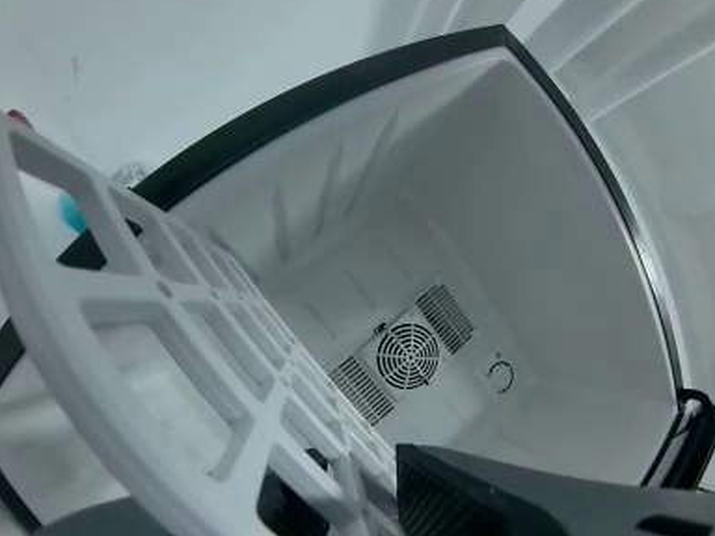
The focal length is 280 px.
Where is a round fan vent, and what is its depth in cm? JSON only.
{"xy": [406, 356], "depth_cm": 33.9}
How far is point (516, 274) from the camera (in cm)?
28.8
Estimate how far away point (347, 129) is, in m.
0.13
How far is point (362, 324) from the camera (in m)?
0.33
